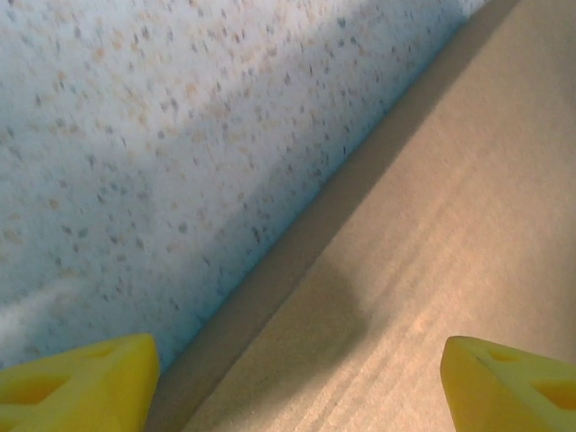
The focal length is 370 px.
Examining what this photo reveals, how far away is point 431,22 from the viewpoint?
181mm

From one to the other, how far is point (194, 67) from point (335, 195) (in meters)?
0.069

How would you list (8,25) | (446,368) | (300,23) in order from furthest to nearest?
(300,23)
(8,25)
(446,368)

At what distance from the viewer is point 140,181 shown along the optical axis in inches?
5.02

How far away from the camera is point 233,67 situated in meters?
0.140

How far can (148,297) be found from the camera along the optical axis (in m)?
0.129

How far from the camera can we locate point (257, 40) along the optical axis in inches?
5.67

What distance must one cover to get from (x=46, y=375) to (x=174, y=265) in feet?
0.208

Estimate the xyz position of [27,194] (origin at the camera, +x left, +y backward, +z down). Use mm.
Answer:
(80, -114, -7)

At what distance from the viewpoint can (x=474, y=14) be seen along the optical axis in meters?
0.188

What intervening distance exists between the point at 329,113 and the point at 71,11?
0.098 m

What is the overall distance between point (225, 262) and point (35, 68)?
87mm

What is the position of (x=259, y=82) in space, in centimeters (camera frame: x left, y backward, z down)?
(1.1, -14.5, -5.2)

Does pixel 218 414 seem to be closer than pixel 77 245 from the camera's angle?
Yes

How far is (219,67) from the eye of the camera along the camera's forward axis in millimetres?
138

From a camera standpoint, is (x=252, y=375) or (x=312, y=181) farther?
(x=312, y=181)

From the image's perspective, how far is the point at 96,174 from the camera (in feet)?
0.400

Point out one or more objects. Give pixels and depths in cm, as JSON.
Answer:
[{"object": "speckled table", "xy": [179, 133], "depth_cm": 13.3}]
